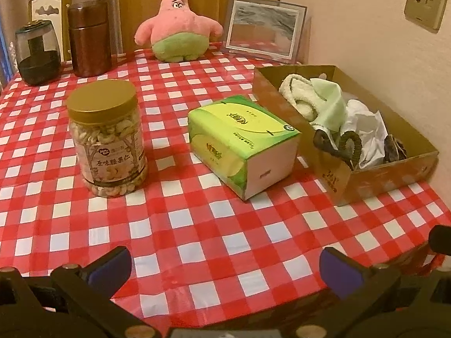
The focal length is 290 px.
If a radar at the camera scanned the scene, which of the green tissue pack or the pink star plush toy would give the shorter echo delay?
the green tissue pack

Picture this frame reflected across its horizontal center line. On which side of the green tissue pack, right or left, does the brown canister land?
left

Scanning the photo from top to bottom, do you reach the green tissue pack before the brown canister?
no

After turning the picture upside down, would the pink star plush toy end up nearer the bottom edge than the green tissue pack?
yes

Setting something down next to the gold lid but not between the pink star plush toy and the gold lid, which side of the gold lid should it go, left or right?
left

